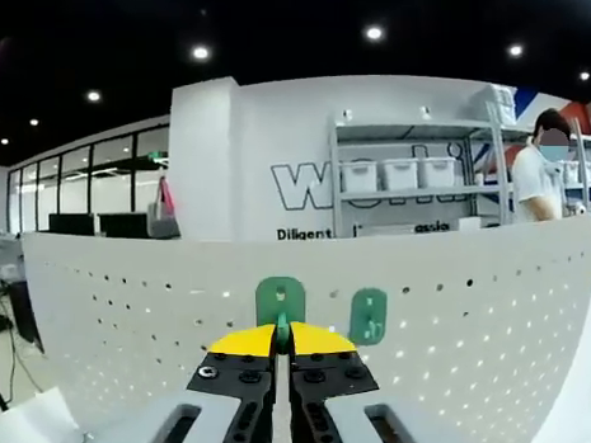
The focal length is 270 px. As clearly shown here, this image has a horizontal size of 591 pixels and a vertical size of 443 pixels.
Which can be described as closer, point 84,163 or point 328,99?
point 328,99

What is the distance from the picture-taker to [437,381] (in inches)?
6.67

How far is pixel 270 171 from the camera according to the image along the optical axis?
266.1cm

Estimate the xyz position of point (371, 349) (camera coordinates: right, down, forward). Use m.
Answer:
(0.056, 0.095, 0.176)

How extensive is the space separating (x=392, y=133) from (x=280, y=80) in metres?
1.368

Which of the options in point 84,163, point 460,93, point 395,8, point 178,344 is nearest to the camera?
point 178,344

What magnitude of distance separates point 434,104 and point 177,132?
277.0cm

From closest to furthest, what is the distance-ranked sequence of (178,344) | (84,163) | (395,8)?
(178,344), (395,8), (84,163)

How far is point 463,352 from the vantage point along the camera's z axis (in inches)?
6.53

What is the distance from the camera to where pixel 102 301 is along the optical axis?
8.20 inches

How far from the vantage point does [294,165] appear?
103.66 inches

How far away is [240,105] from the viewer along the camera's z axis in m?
2.679

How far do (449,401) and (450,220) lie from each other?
8.654 feet

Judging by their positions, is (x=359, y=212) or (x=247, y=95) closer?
(x=359, y=212)

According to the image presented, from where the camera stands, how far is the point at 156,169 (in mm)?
3237

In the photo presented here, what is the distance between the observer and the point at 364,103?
2.532 m

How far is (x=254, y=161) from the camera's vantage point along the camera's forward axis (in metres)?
2.677

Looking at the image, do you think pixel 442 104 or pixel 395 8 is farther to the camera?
pixel 442 104

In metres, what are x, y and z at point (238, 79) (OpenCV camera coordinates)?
(-0.638, -1.601, 2.676)

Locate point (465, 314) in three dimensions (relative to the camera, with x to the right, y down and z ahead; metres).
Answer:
(0.129, 0.072, 0.165)

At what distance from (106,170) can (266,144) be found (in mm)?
2739

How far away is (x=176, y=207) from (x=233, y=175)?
0.666 metres

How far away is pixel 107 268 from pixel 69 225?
2.746 metres
